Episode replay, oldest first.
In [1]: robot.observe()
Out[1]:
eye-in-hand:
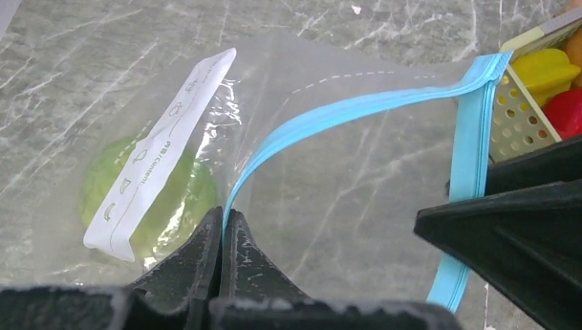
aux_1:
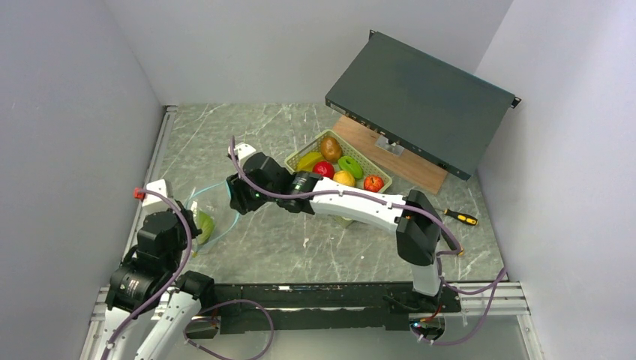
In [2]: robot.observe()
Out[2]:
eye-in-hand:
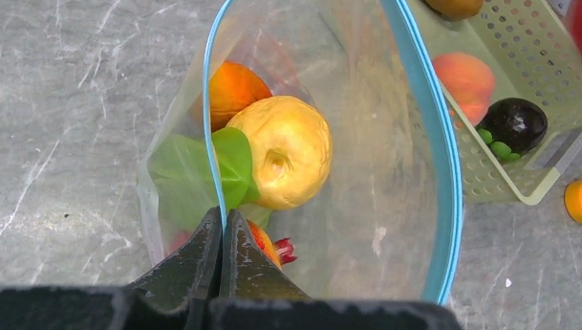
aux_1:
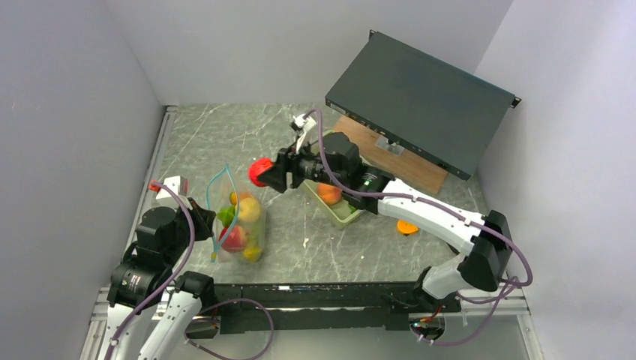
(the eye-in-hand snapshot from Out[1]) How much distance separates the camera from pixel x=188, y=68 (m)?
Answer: Depth: 0.39 m.
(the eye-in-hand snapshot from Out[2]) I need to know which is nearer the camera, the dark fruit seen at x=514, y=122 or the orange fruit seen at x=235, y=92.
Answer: I'd say the orange fruit.
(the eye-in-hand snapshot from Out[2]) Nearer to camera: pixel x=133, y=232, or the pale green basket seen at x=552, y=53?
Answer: Should be pixel x=133, y=232.
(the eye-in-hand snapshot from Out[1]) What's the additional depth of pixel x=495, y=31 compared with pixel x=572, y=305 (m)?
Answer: 0.36 m more distance.
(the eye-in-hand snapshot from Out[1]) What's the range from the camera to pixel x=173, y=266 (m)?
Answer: Roughly 0.09 m from the viewpoint.
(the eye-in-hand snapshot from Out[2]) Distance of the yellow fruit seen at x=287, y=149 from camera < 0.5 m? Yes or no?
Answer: Yes.
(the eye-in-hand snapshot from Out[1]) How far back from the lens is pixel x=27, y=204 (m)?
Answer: Close to 0.32 m.
